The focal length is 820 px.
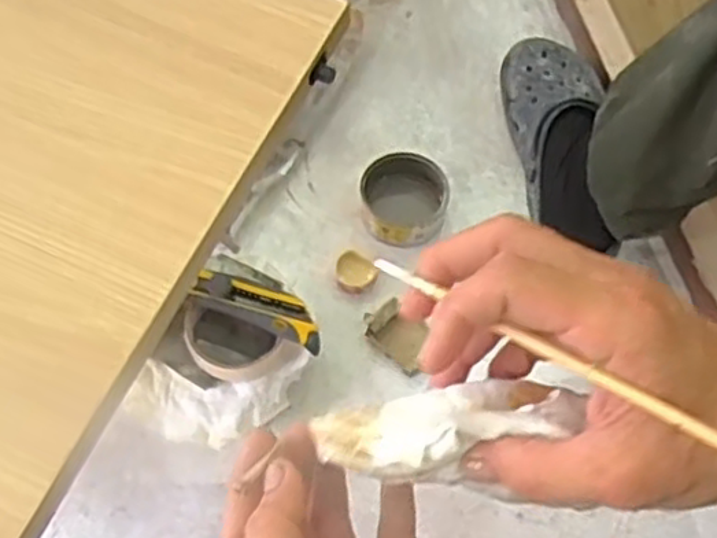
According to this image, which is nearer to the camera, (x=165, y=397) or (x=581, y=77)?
(x=165, y=397)

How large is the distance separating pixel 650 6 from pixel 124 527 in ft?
4.051

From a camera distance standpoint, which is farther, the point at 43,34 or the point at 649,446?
the point at 43,34

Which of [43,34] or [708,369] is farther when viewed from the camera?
[43,34]

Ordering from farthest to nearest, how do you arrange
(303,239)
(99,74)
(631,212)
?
1. (303,239)
2. (631,212)
3. (99,74)

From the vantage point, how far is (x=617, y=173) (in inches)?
26.14

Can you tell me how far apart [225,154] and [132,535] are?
40.1 centimetres

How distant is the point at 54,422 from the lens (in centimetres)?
36.5

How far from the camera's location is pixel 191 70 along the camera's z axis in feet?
1.503

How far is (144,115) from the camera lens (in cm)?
44.4

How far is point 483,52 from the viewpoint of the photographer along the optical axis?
924 mm

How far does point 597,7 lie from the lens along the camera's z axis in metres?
0.889

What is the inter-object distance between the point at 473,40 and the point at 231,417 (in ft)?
1.685

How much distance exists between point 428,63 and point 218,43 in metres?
0.485

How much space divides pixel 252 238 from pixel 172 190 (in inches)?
15.64

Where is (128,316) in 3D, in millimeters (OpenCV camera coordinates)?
(-109, 22, 391)

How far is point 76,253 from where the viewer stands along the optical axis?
16.06 inches

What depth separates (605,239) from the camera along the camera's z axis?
0.735 m

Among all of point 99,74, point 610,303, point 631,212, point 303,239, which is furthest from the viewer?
point 303,239

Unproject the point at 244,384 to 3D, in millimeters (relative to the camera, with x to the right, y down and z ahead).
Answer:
(-95, 96, 686)

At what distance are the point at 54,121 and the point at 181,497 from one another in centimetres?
37.5

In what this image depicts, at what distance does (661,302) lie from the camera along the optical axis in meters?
0.275

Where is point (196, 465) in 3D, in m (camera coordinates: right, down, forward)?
(-0.139, 0.169, 0.709)
